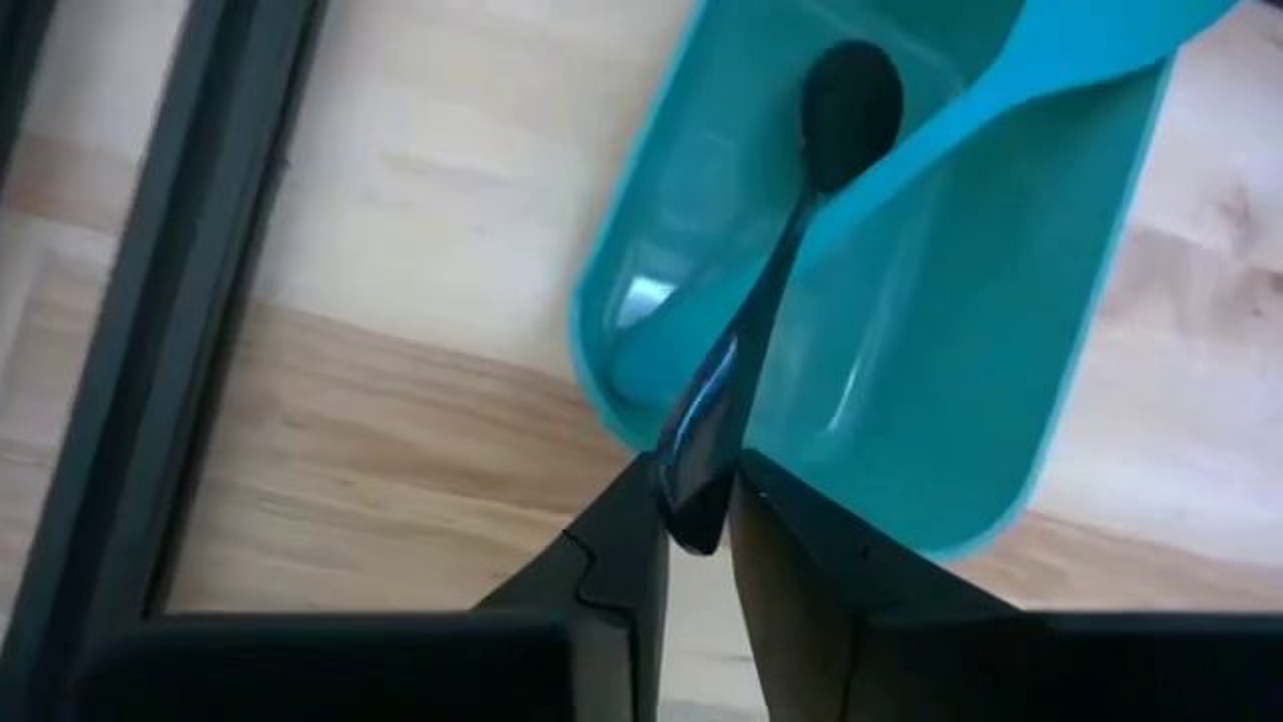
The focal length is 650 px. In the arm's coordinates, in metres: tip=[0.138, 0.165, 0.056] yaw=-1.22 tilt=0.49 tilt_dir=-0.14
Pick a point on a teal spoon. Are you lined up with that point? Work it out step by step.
Teal spoon: at (1079, 41)
Going straight down, the gripper lands at: (622, 458)
Offset right in the image ~ 0.093 m
Offset up in the image ~ 0.095 m
Image right, in the arm's axes = (cos(yaw), sin(yaw)) = (cos(-1.22), sin(-1.22)) = (0.344, -0.939)
Image up, in the arm's axes = (-sin(yaw), cos(yaw)) = (0.939, 0.344)
Move = offset right * image right + offset up * image up = 0.093 * (0.344, -0.939) + 0.095 * (0.939, 0.344) = (0.121, -0.055) m
New position = tip + move = (0.138, 0.165) + (0.121, -0.055) = (0.259, 0.110) m
Length of the move = sqrt(0.121**2 + (-0.055)**2) = 0.133 m
Lined up (within 0.02 m)? 0.133 >= 0.02, so no
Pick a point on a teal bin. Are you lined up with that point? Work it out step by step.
Teal bin: at (933, 327)
Going straight down, the gripper lands at: (622, 458)
Offset right in the image ~ 0.081 m
Offset up in the image ~ 0.034 m
Image right, in the arm's axes = (cos(yaw), sin(yaw)) = (cos(-1.22), sin(-1.22)) = (0.344, -0.939)
Image up, in the arm's axes = (-sin(yaw), cos(yaw)) = (0.939, 0.344)
Move = offset right * image right + offset up * image up = 0.081 * (0.344, -0.939) + 0.034 * (0.939, 0.344) = (0.060, -0.064) m
New position = tip + move = (0.138, 0.165) + (0.060, -0.064) = (0.198, 0.101) m
Length of the move = sqrt(0.060**2 + (-0.064)**2) = 0.088 m
Lined up (within 0.02 m)? 0.088 >= 0.02, so no
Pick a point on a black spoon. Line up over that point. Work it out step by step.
Black spoon: at (852, 91)
Going straight down, the gripper lands at: (622, 458)
Offset right in the image ~ 0.061 m
Offset up in the image ~ 0.100 m
Image right, in the arm's axes = (cos(yaw), sin(yaw)) = (cos(-1.22), sin(-1.22)) = (0.344, -0.939)
Image up, in the arm's axes = (-sin(yaw), cos(yaw)) = (0.939, 0.344)
Move = offset right * image right + offset up * image up = 0.061 * (0.344, -0.939) + 0.100 * (0.939, 0.344) = (0.115, -0.023) m
New position = tip + move = (0.138, 0.165) + (0.115, -0.023) = (0.253, 0.142) m
Length of the move = sqrt(0.115**2 + (-0.023)**2) = 0.117 m
Lined up before the move (within 0.02 m)? 0.117 >= 0.02, so no
